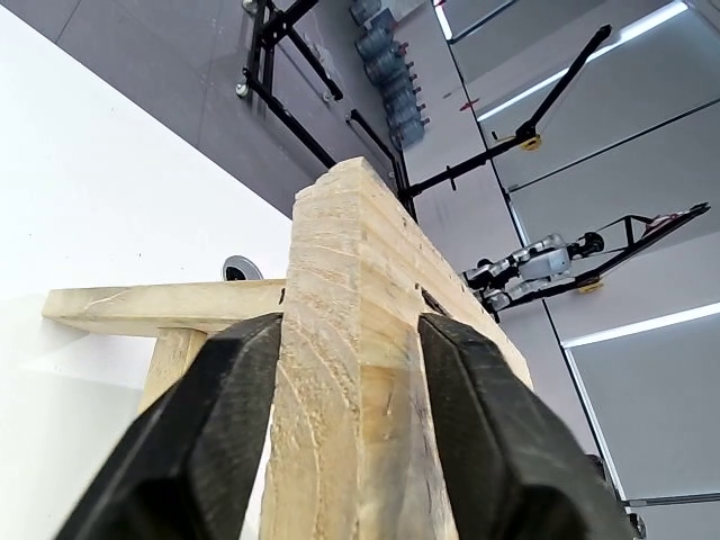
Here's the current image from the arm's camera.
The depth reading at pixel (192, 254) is 32.7 cm.
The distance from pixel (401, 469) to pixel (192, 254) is 30.6 cm.
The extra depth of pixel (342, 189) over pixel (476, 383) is 4.1 cm.
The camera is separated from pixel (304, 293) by 9.6 cm.
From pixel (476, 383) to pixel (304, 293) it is 5.1 cm.
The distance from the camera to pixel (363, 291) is 9.1 cm.
